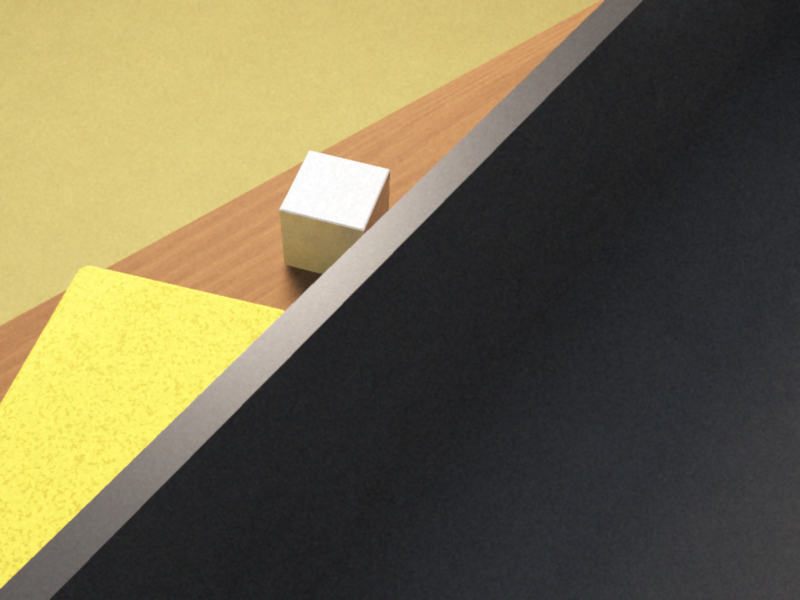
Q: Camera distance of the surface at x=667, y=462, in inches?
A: 12.6 inches
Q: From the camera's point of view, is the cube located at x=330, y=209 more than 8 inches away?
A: yes
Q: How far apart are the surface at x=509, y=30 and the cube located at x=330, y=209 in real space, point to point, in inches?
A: 43.9 inches
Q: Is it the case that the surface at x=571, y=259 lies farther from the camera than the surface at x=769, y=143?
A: no
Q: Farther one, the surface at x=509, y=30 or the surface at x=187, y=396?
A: the surface at x=509, y=30
